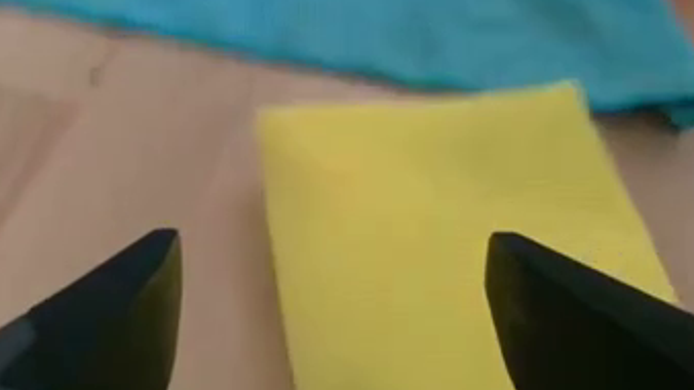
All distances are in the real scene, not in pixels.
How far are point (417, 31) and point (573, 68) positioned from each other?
0.067m

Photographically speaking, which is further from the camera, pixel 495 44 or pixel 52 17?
pixel 495 44

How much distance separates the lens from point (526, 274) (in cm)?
9.5

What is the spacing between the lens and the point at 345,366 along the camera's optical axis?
0.167 meters

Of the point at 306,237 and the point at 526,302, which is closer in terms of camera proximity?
the point at 526,302

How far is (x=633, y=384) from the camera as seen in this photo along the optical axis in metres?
0.072

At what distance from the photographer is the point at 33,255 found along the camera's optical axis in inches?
6.57

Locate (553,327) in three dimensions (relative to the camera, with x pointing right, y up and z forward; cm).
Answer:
(2.5, -1.6, 8.6)

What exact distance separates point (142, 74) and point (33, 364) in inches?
6.74

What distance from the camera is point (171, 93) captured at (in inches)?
8.58

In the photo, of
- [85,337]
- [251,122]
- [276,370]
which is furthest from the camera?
[251,122]

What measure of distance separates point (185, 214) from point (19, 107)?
0.208 ft

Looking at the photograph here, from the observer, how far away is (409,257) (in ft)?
0.601

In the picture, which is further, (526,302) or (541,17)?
(541,17)

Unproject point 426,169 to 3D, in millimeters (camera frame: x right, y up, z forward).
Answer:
(22, 8, 196)

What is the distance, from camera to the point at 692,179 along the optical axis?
277 millimetres

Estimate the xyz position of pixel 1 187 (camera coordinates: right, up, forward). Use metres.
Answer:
(-0.097, 0.002, 0.175)

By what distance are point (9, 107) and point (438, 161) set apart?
13.1 centimetres

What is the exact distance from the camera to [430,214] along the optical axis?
0.190m

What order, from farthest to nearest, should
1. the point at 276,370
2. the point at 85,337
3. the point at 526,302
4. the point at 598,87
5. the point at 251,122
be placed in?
1. the point at 598,87
2. the point at 251,122
3. the point at 276,370
4. the point at 526,302
5. the point at 85,337

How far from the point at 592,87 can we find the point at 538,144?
93 millimetres

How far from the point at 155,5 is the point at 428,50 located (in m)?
0.109

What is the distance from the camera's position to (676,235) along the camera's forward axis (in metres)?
0.253
